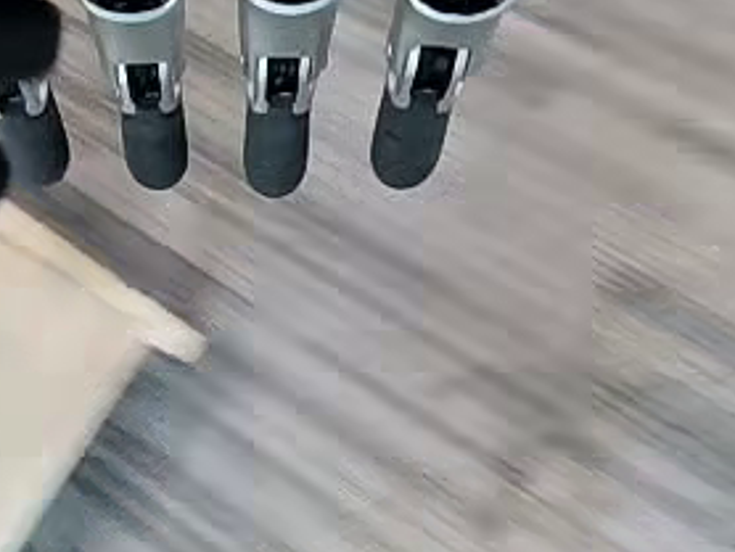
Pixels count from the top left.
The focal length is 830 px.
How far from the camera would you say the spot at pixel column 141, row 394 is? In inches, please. Its depth is about 22 in.
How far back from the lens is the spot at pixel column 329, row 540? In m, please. Around 0.54 m.
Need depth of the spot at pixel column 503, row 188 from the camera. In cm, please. I'd estimate 60 cm.
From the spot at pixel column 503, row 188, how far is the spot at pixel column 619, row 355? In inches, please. Approximately 5 in.
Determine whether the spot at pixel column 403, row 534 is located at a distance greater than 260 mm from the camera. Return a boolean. True
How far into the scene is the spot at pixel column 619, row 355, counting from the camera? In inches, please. 22 in.
